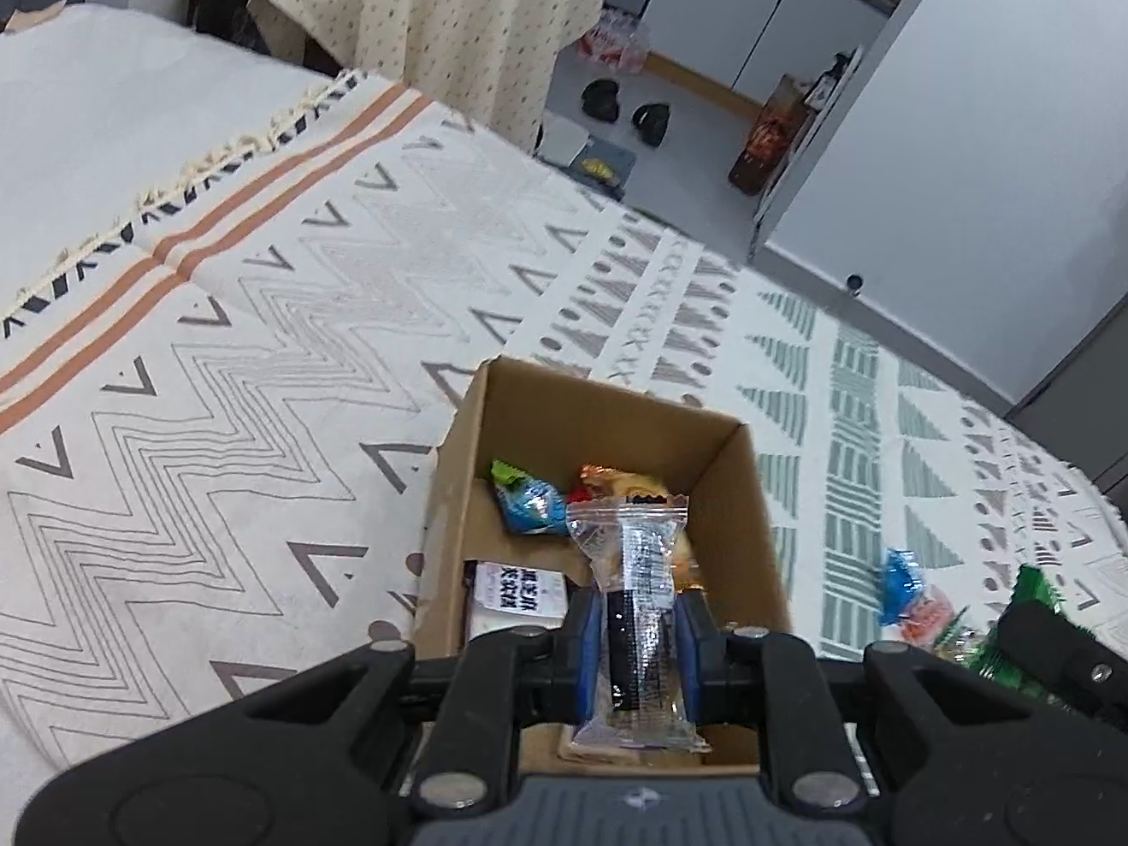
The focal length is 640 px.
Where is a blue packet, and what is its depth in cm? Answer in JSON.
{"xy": [527, 502], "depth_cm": 34.3}
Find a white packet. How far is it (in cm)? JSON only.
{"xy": [517, 594], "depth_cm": 30.8}
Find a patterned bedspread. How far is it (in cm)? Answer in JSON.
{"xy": [261, 360], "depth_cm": 37.1}
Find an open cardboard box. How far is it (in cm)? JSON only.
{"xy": [509, 411], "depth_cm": 33.9}
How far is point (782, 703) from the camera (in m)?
0.079
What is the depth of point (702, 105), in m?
2.254
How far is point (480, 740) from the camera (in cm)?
6.9
